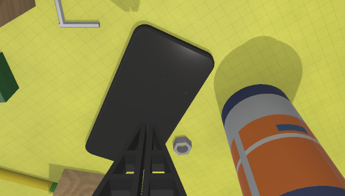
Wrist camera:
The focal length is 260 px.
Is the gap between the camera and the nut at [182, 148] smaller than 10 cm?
No
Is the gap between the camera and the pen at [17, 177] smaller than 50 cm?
Yes
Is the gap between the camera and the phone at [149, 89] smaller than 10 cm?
No
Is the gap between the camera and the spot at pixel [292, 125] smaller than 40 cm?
Yes
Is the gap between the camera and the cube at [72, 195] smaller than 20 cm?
No
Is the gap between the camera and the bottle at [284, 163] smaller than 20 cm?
Yes
